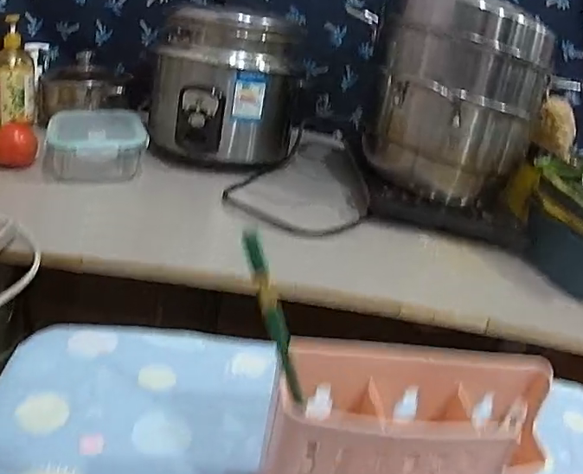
(1) From where the camera sits, does the pink plastic utensil holder near (399, 460) lie nearer than point (489, 9)?
Solution: Yes.
(2) How far are the steel steamer pot near (458, 89) and point (58, 283) from each other? Round it. Answer in a sentence.
Solution: That's roughly 60 cm.
(3) The blue dotted cloth near (139, 470) is how far from the pink plastic utensil holder near (399, 460)? Round it. Answer in a sentence.
Solution: I get 21 cm.
(4) how far away is the counter near (122, 210) from the lidded food box near (92, 142)
Round it. Answer in a sentence.
Solution: The distance is about 12 cm.
(5) Find the depth of the blue dotted cloth near (139, 470). Round it. Tell me briefly.
Solution: 36 cm or so.
(6) Between the rice cooker near (225, 89) and point (520, 318), how far is it? Round it. Tell me briefly.
Solution: 52 cm
(7) From this vantage point, how far off is the counter near (122, 210)? Round it. Tell me briefly.
Solution: 67 cm from the camera.
(8) What's the as-the-crow-flies distance from point (550, 74) to point (285, 59)? Round it. Answer in a sentence.
Solution: I'd say 41 cm.
